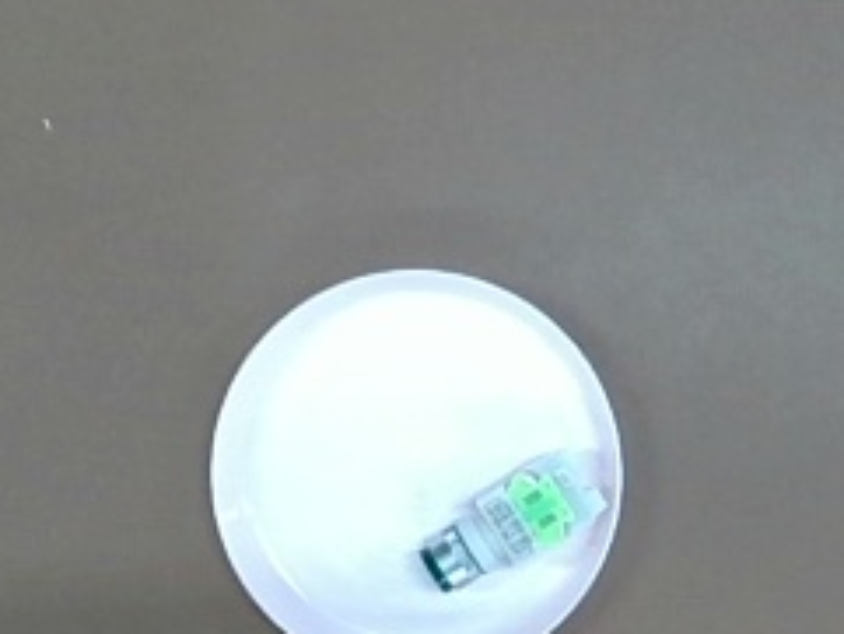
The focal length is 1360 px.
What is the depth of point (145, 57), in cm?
60.9
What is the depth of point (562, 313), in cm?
61.7
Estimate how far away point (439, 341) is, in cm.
61.1
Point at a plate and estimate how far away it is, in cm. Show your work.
Position in the image: (404, 387)
Edge pixels: (211, 474), (621, 474)
Apparent size = 621 - 211 = 410 px
Actual size ≈ 18.4 cm
Depth = focal length × actual size / apparent size = 1360 × 18.4 / 410 = 61.0 cm
